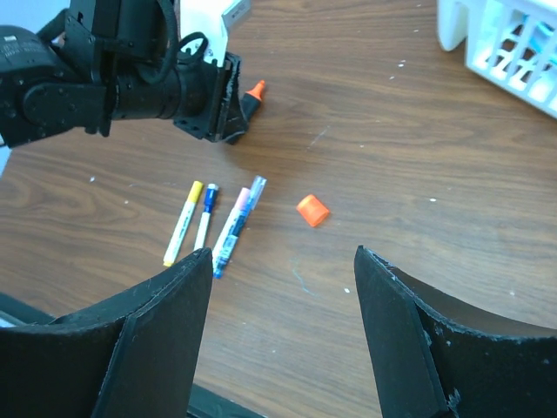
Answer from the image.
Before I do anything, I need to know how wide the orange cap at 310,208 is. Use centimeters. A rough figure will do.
3 cm.

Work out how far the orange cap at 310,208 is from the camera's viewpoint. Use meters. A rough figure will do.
0.41 m.

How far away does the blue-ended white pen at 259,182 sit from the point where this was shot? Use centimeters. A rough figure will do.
45 cm.

